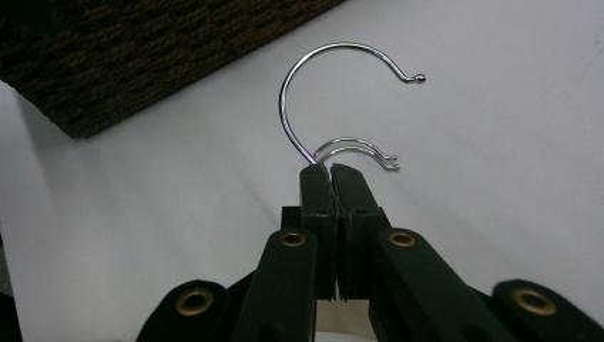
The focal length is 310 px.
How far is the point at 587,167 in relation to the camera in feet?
0.567

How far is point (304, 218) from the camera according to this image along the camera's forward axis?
0.258 ft

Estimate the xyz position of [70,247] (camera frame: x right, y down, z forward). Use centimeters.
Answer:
(-13.9, 4.6, 18.5)

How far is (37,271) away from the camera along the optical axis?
18.0cm

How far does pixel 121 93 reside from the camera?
0.701 ft

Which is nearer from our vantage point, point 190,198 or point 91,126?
point 190,198

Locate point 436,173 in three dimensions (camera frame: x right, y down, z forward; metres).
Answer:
(0.080, 0.001, 0.182)

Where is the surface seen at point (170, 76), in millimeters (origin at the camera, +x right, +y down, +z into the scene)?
(-95, -68, 223)

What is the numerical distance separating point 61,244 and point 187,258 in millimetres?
83

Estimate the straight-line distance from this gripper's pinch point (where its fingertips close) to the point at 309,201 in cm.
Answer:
2.8

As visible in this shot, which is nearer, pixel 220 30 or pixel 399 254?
pixel 399 254

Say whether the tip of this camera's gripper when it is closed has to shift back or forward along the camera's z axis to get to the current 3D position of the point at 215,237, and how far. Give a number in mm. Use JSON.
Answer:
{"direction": "forward", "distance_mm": 66}

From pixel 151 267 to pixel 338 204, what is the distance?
0.135m

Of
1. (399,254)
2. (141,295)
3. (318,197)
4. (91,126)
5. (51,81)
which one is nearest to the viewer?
(399,254)

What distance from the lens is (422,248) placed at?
0.068m

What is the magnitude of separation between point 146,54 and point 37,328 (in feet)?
0.557

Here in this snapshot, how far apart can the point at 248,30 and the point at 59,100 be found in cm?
13.5

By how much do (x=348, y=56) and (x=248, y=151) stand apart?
11.0cm

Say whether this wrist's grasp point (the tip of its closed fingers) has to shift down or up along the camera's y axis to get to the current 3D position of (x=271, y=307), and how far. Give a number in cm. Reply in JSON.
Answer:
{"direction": "down", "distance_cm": 1.6}

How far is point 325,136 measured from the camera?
20.5cm

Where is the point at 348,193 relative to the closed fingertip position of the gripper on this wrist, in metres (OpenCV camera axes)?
(0.005, 0.000, -0.024)

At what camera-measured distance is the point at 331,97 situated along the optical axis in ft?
0.728

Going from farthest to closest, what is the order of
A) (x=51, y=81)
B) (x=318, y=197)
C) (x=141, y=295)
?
1. (x=51, y=81)
2. (x=141, y=295)
3. (x=318, y=197)

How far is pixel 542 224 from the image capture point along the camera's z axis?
0.160m

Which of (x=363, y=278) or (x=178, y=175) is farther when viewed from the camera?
(x=178, y=175)

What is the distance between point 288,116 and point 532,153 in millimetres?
152

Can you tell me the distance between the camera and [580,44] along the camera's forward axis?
0.219m
